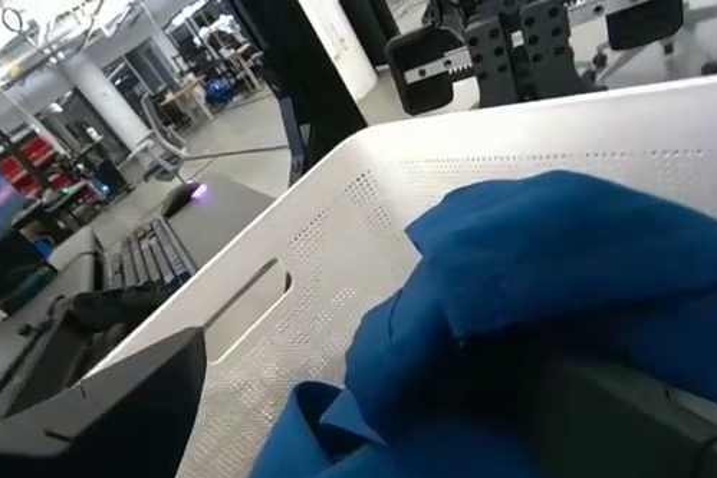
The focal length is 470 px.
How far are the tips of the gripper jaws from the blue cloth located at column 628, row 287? Distance is 5.5 cm.
